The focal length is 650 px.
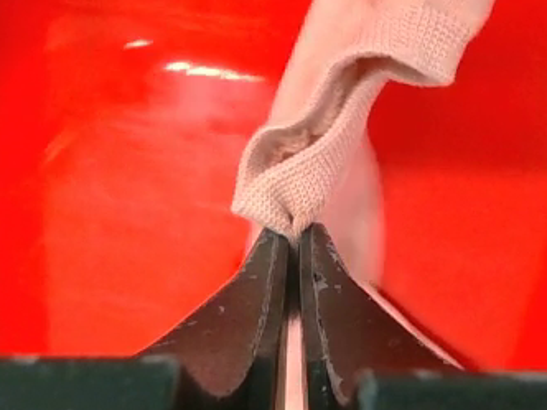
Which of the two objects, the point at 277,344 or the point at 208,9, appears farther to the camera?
the point at 208,9

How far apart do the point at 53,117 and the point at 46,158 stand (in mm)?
17

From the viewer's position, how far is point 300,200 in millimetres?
139

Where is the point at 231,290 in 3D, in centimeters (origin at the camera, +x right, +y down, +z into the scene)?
(-0.7, 1.3, 10.5)

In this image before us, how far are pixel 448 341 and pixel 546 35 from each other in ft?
0.407

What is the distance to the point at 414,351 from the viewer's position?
0.081 m

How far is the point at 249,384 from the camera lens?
0.229 ft

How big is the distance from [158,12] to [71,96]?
1.78 inches

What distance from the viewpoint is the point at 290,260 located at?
0.410 ft

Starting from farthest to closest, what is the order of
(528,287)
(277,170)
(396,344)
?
(528,287) > (277,170) > (396,344)

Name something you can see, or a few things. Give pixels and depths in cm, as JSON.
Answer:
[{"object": "red tray", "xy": [79, 116], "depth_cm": 23.4}, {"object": "pale pink sock", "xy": [386, 35], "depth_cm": 14.0}]

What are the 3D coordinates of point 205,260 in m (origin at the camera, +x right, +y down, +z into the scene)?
(-0.026, 0.021, 0.254)

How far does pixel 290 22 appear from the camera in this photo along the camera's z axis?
21.0cm

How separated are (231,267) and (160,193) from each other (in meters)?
0.040

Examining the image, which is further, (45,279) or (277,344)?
(45,279)

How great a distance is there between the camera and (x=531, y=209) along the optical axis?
0.229 meters

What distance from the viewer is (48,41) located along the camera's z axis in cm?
22.3

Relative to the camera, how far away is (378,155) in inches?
8.93
